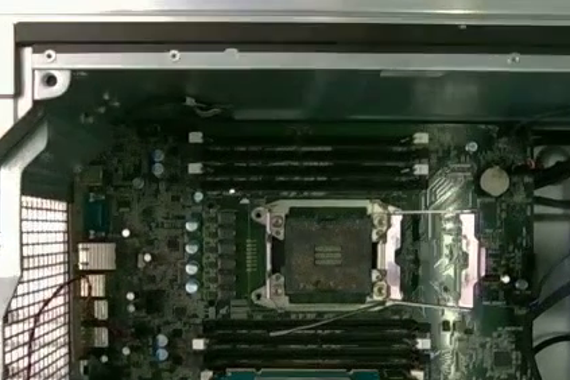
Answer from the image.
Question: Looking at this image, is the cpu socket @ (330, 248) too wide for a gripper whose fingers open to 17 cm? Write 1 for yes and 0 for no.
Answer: 0

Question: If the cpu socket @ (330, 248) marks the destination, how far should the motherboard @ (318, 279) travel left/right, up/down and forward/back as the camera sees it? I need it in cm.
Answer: 0.8 to the right, then 2.1 up, then 0.0 forward

